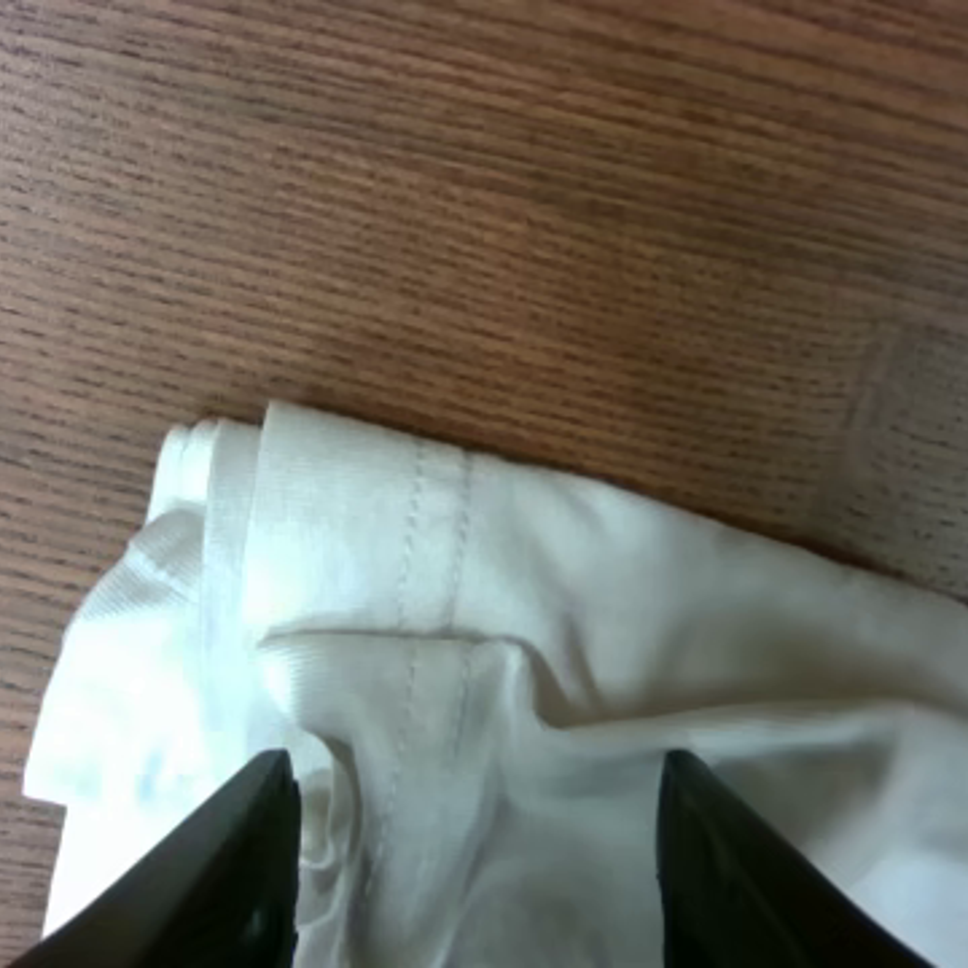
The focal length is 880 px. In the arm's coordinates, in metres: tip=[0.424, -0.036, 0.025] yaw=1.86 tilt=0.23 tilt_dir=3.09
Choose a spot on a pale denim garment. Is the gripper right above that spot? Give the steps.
Pale denim garment: at (404, 606)
Spot straight below the gripper: (466, 705)
Offset right in the picture ≈ -0.009 m
Offset up in the picture ≈ 0.013 m
Picture right, in the arm's axes = (cos(yaw), sin(yaw)) = (cos(1.86), sin(1.86)) = (-0.285, 0.958)
Picture up, in the arm's axes = (-sin(yaw), cos(yaw)) = (-0.958, -0.285)
Move = offset right * picture right + offset up * picture up = -0.009 * (-0.285, 0.958) + 0.013 * (-0.958, -0.285) = (-0.010, -0.012) m
Goal = tip + move = (0.424, -0.036) + (-0.010, -0.012) = (0.414, -0.048) m
Distance to move = sqrt((-0.010)^2 + (-0.012)^2) = 0.016 m
Lined up (within 0.02 m)? 0.016 < 0.02, so yes
